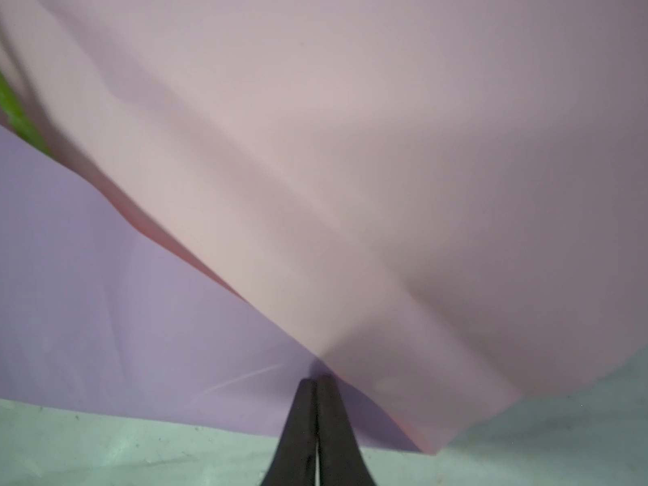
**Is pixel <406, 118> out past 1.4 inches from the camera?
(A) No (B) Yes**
B

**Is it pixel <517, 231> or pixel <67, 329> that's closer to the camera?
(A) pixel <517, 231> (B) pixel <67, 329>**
A

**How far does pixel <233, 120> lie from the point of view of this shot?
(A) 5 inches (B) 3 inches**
B

